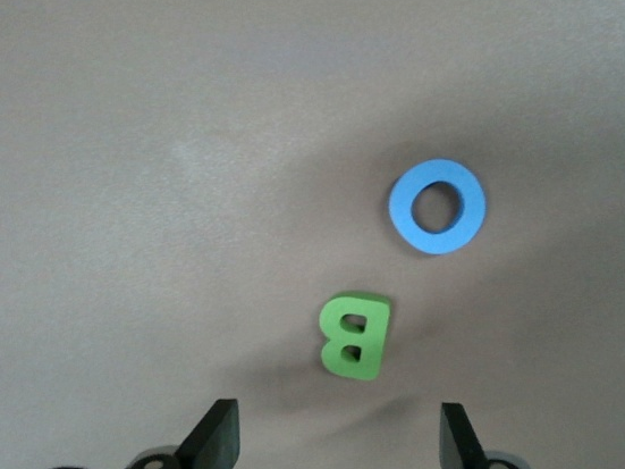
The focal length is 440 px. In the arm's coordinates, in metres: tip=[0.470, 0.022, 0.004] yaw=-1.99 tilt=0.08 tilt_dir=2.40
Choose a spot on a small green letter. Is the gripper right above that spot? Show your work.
Small green letter: pixel (352, 353)
Where the gripper would land: (341, 414)
Error right in the picture ≈ 0.005 m
Error up in the picture ≈ 0.026 m
Picture right, in the arm's axes = (cos(yaw), sin(yaw)) = (cos(-1.99), sin(-1.99)) = (-0.407, -0.913)
Picture up, in the arm's axes = (-sin(yaw), cos(yaw)) = (0.913, -0.407)
Move = error right × picture right + error up × picture up = 0.005 × (-0.407, -0.913) + 0.026 × (0.913, -0.407) = (0.022, -0.015) m
Goal = tip + move = (0.470, 0.022) + (0.022, -0.015) = (0.492, 0.007) m
Distance to move = √(0.022² + (-0.015)²) = 0.027 m
Lined up (within 0.02 m)? 0.027 ≥ 0.02, so no
